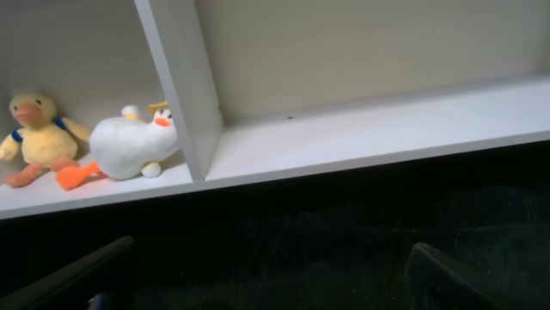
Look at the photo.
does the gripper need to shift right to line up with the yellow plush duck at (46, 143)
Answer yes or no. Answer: No
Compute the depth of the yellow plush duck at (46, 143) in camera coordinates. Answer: 38.9cm
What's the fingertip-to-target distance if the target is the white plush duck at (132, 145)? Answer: 28.2cm
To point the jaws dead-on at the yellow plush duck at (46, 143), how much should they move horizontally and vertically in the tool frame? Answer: 32.2cm left, then 9.3cm down
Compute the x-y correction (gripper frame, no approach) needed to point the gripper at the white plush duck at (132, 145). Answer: 16.7cm left, then 6.7cm down
